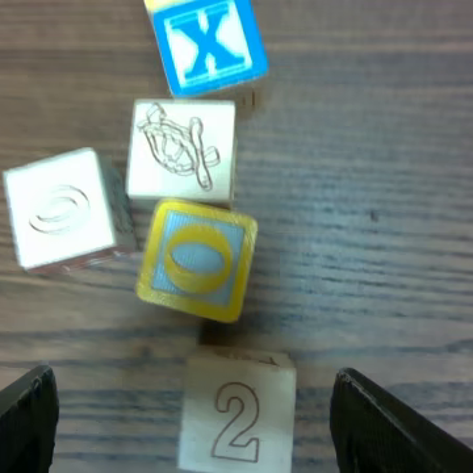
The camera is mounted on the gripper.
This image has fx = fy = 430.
Relative to the hand, does the white block seen at column 238, row 421 fall on the left or right? Right
How far forward must the end effector still travel before its fingertips come level with the white block seen at column 238, row 421, in centimetres? 1.1cm
aim check on the pale block seen at column 183, row 150, tolerance 2.8cm No
In the wrist-mounted camera's frame, is an up or a down shift needed to point at the white block seen at column 238, row 421? Down
Project the fingertip-to-pale block seen at column 183, row 150 vector onto the approach axis: how long is it, in centimetres? 5.1cm
